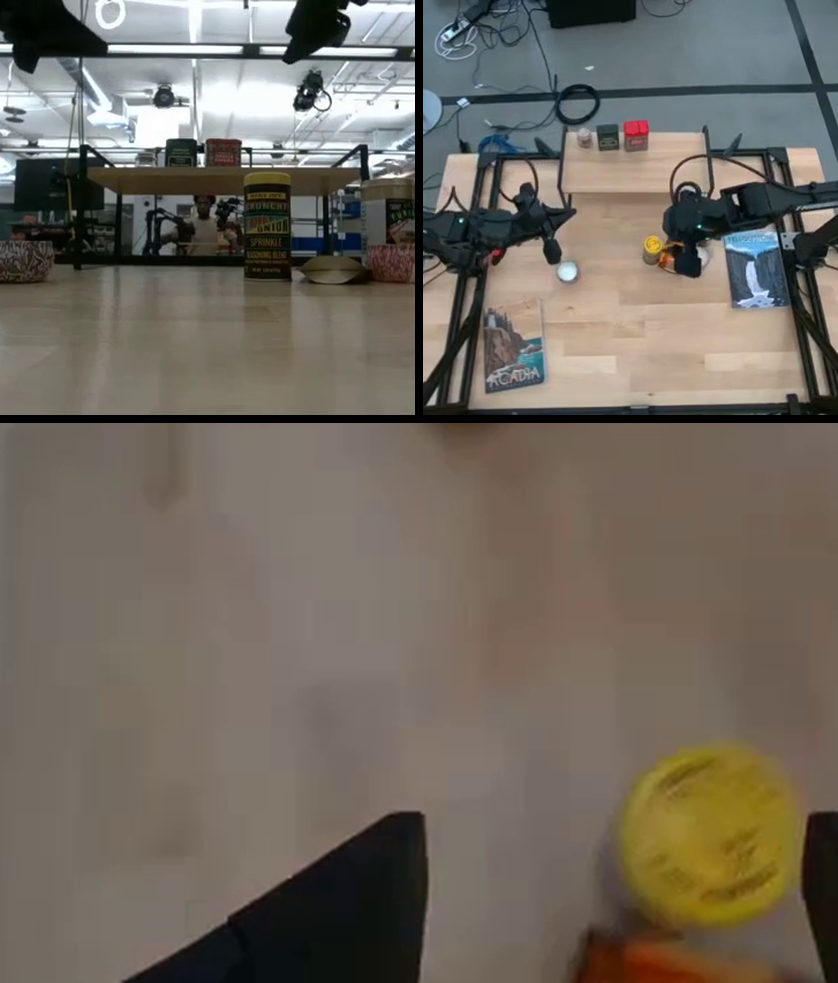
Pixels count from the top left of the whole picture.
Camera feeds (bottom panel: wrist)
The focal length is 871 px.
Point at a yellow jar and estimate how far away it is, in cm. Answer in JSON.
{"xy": [710, 837], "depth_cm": 22.9}
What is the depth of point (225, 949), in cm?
6.8
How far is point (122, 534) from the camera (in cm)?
37.9
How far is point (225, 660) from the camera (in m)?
0.361
